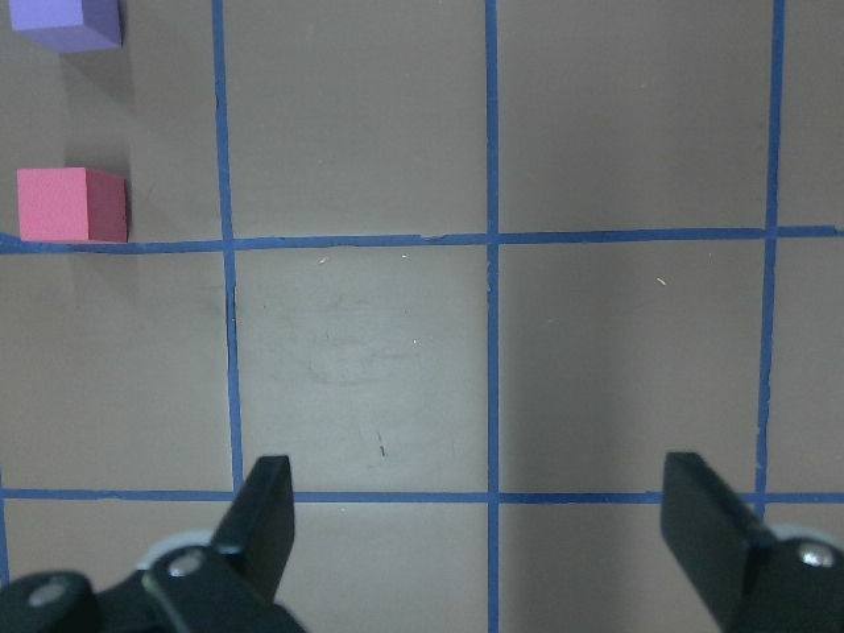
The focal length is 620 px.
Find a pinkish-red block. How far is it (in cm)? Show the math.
Location: (69, 205)
Edge pixels: (72, 168), (72, 241)
Apparent size = 241 - 168 = 73 px
Actual size ≈ 6.0 cm
Depth = focal length × actual size / apparent size = 620 × 6.0 / 73 = 51.0 cm
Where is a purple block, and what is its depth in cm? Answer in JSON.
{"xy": [62, 25], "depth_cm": 49.8}
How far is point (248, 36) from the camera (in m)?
0.543
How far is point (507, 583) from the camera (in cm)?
57.7
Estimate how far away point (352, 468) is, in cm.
57.5
